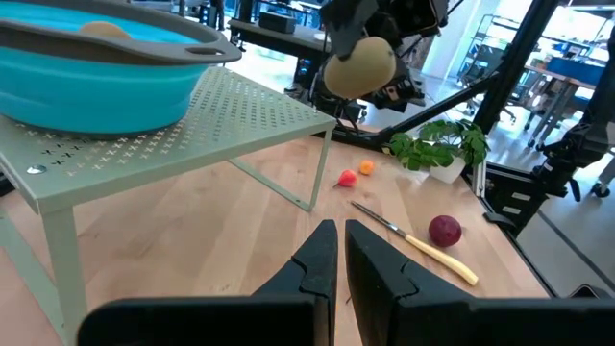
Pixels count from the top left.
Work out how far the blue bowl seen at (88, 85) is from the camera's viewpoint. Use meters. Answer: 0.190 m
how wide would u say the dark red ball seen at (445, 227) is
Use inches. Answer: 1.8 in
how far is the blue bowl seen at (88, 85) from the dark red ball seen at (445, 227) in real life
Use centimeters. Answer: 45.4 cm
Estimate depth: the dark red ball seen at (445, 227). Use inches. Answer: 18.2 in
